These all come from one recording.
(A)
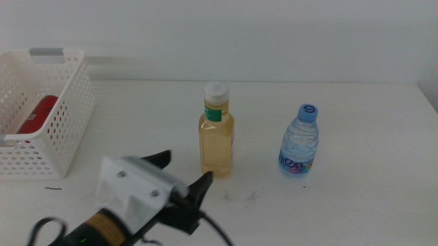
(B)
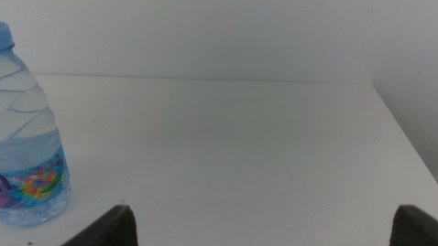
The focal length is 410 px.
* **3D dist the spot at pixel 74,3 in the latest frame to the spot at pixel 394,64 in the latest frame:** 18.8 inches
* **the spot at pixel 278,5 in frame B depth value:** 23.2 inches
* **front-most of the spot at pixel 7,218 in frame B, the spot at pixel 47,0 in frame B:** the spot at pixel 7,218 in frame B
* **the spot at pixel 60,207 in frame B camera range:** 14.3 inches
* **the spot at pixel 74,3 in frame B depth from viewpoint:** 23.4 inches
